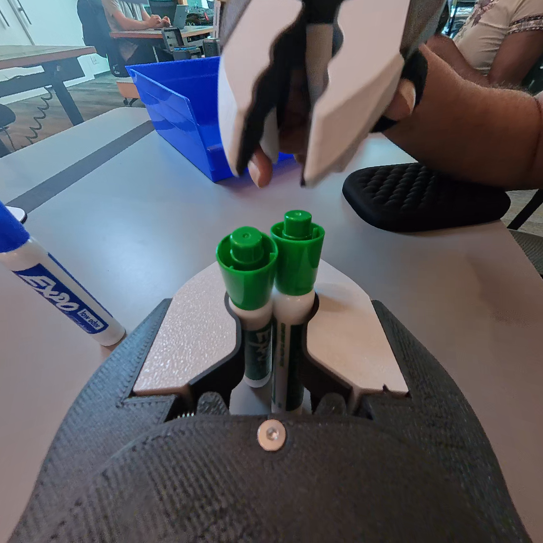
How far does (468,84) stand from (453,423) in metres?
0.31

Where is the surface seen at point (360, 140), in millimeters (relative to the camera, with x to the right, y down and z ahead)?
(35, -51, 92)

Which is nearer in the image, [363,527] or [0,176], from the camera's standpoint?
[363,527]

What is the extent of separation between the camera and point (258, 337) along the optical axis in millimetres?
100

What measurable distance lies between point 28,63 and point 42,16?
4290mm

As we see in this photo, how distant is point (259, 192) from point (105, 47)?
393.8cm

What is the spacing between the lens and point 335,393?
2.38 inches

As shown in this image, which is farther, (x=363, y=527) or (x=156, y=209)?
(x=156, y=209)

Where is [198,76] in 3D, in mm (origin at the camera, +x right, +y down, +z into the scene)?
(-145, -387, 475)

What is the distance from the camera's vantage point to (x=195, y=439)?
0.160ft

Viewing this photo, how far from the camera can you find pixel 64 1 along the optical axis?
154.80 inches

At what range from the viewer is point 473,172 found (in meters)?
0.27

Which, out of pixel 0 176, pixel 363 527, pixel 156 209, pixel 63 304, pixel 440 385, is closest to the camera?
pixel 363 527

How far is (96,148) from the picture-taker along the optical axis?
1.424 feet

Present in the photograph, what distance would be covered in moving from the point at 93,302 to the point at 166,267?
0.08m

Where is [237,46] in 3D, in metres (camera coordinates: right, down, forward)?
(-0.015, -0.096, 0.102)

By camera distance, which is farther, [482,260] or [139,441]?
[482,260]

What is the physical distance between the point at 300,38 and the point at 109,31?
13.208 feet

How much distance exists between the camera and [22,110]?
3217 mm

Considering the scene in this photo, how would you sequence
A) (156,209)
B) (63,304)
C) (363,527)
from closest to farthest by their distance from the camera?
(363,527) < (63,304) < (156,209)

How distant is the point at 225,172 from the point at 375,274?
24.6 centimetres

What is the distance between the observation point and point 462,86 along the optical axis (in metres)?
0.22

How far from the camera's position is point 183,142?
0.37 m
